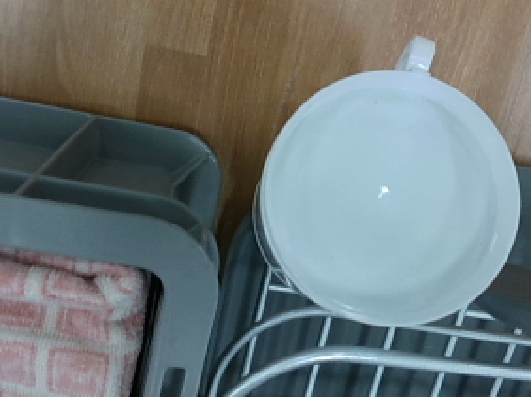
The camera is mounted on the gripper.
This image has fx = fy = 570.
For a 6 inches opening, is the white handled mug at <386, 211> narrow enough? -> Yes.
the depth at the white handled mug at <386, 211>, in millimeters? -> Around 155 millimeters.
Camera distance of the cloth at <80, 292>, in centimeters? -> Around 16 centimeters.
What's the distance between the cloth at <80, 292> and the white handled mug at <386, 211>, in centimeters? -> Around 9 centimeters.
